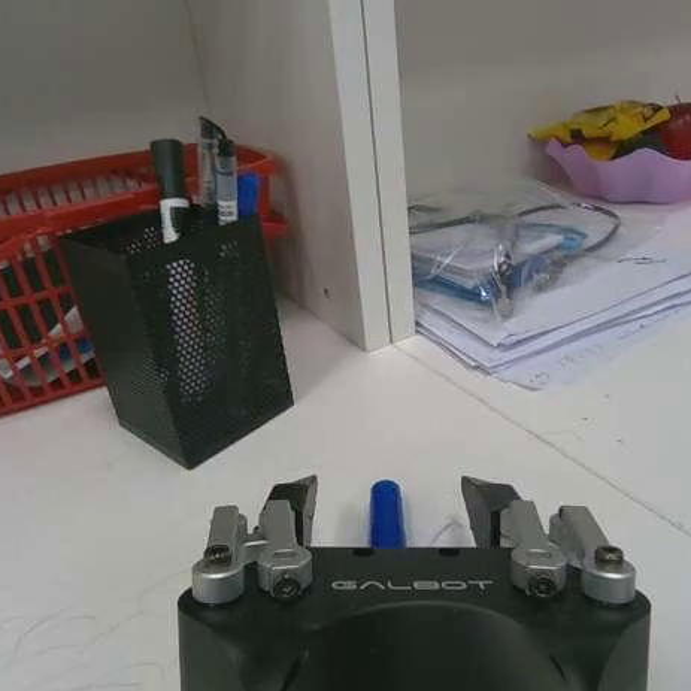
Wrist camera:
Can the hand, opened 4.8 cm, get around the pen cup?
Answer:
No.
How much length does the pen cup have (cm)?
Answer:
I'd guess 13.1 cm.
Which of the blue-capped pen or the pen cup is the shorter distance from the camera?
Answer:
Pretty sure it's the blue-capped pen.
Roughly how far is the pen cup from the blue-capped pen in the actual scene (cm)?
Answer:
It's about 11.8 cm.
